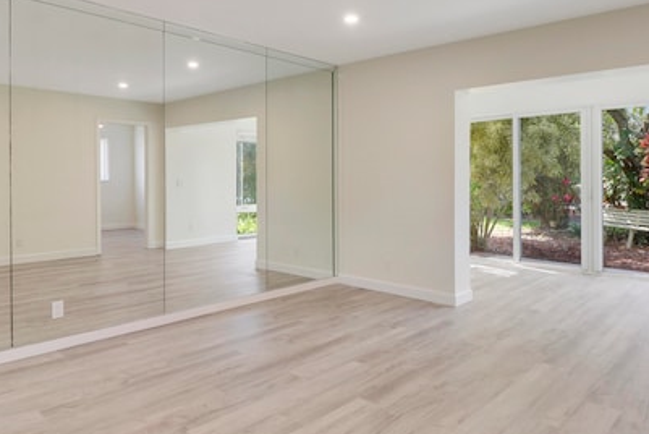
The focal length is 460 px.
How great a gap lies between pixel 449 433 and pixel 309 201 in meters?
3.43

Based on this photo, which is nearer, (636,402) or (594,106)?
(636,402)

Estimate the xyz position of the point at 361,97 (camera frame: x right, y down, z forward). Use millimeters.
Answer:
(455, -1452, 5469)

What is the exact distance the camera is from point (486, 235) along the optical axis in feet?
24.0

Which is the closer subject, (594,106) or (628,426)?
(628,426)

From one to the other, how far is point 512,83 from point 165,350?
3849 mm

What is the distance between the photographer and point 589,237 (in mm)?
6282

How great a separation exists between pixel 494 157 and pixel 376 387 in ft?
16.6

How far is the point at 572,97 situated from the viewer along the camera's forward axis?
6254 millimetres

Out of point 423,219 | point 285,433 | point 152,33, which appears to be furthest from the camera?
point 423,219

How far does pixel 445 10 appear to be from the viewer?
3695mm

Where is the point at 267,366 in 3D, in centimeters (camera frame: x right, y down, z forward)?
(-39, 104, 333)

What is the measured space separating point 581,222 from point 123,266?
18.9 ft

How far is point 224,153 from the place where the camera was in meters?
4.96

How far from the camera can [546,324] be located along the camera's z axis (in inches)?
168

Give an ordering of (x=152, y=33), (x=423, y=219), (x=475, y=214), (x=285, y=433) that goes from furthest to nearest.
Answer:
(x=475, y=214) → (x=423, y=219) → (x=152, y=33) → (x=285, y=433)

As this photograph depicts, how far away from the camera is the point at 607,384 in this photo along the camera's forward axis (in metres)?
3.05

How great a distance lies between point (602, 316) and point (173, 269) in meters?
4.17

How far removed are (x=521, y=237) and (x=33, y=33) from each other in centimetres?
651

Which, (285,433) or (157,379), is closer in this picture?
(285,433)

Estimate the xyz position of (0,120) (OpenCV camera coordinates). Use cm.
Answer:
(-247, -74, 349)

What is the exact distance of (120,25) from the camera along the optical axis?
3879mm

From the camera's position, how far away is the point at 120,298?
13.9 ft
